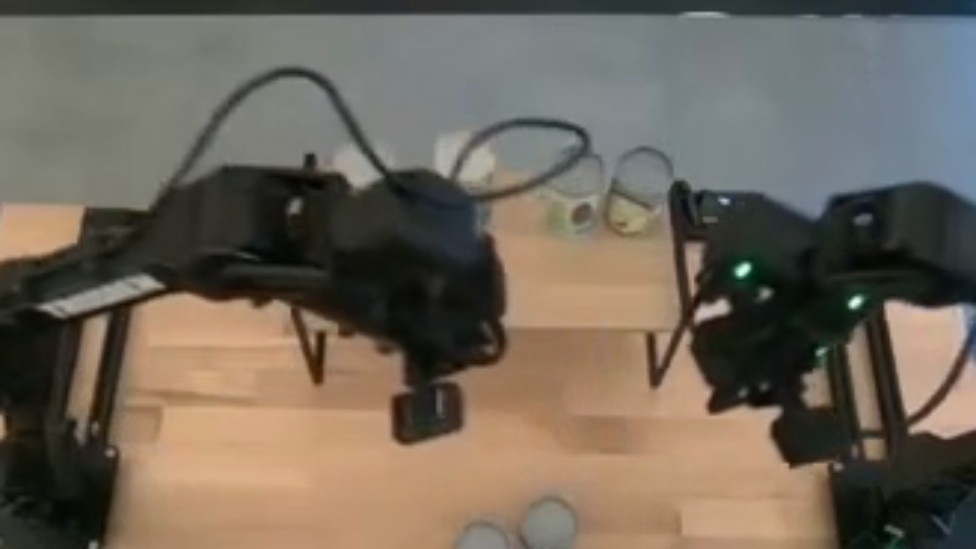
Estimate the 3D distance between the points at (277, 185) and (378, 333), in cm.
13.1
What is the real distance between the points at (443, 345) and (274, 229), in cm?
16.6
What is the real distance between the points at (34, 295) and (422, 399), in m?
0.265
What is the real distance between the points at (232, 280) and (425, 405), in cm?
16.4
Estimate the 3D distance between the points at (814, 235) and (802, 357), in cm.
11.0
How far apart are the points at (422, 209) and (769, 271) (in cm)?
26.4
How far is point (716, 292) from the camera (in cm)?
77.9
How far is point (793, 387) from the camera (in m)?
0.749
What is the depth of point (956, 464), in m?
0.865
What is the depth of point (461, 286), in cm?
63.6
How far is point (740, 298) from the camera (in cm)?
78.6
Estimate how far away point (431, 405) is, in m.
0.651
